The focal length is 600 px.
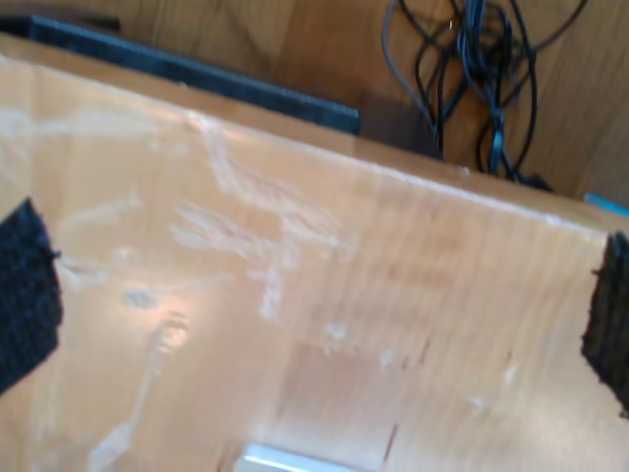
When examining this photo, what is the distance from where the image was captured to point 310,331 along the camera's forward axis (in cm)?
21.7

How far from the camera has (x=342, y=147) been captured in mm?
212

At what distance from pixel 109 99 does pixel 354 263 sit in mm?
99

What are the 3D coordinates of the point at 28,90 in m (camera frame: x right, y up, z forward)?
(-0.098, 0.048, 0.202)

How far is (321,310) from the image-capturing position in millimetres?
215

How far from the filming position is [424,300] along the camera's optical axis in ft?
0.695

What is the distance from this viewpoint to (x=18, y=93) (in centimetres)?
20.3

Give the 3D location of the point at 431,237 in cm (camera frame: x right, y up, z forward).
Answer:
(3.8, -0.1, 20.6)

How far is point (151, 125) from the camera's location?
20.2cm

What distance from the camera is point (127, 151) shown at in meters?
0.205

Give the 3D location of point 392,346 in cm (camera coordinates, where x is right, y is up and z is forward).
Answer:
(2.6, -4.1, 21.7)

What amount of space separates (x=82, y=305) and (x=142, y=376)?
34 mm

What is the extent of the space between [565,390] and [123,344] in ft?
0.532

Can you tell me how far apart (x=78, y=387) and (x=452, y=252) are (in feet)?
0.490

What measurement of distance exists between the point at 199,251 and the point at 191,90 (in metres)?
0.060

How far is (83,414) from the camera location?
23.3cm

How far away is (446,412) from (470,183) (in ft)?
0.277

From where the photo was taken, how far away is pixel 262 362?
0.221 metres
